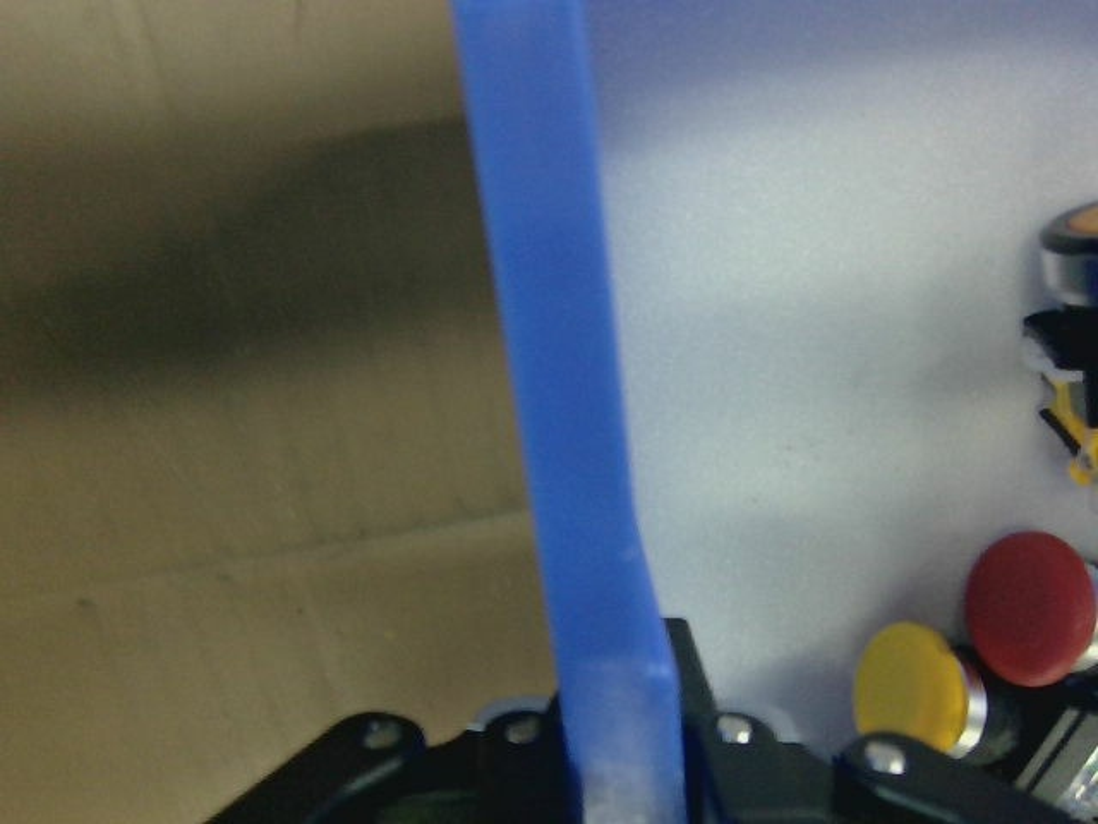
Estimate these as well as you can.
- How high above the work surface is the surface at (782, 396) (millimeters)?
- 0 millimetres.
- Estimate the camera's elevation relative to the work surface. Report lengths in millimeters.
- 291 millimetres.
